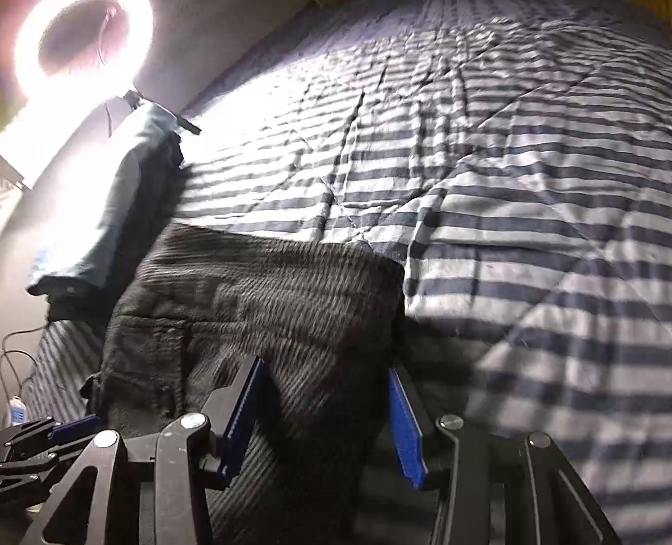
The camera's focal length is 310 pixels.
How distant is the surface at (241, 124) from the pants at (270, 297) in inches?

13 inches

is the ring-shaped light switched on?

yes, it's on

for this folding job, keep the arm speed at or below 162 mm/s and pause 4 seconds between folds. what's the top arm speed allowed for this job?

the arm can go up to 162 mm/s.

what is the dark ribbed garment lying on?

it's lying on top of the bed cover.

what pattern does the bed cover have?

it has dark and light stripes.

